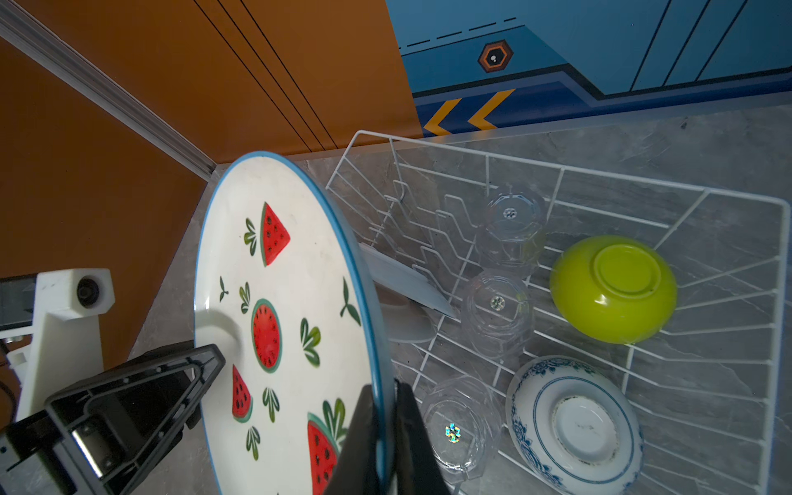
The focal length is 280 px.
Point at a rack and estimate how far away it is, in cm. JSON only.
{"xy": [697, 378], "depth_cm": 28.2}
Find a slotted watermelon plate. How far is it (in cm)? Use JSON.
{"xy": [303, 279], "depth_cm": 13.8}
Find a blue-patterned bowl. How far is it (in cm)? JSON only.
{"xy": [570, 415], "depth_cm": 24.2}
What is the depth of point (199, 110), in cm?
60.7
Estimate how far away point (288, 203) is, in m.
0.14
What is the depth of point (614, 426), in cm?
23.1
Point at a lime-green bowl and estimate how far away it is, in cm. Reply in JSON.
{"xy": [611, 281], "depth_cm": 26.7}
